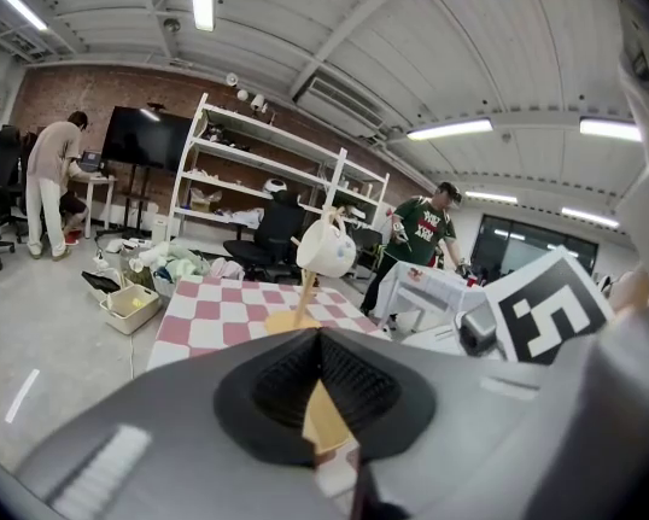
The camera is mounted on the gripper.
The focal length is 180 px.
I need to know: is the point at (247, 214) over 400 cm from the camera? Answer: no
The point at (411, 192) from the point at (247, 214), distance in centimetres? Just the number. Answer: 383
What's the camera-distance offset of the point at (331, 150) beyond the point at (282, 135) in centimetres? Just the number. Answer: 93
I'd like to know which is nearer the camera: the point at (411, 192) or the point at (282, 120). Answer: point at (282, 120)
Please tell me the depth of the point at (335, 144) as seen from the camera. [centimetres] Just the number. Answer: 284
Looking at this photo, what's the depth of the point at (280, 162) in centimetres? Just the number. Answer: 253
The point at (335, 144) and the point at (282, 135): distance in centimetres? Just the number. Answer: 128
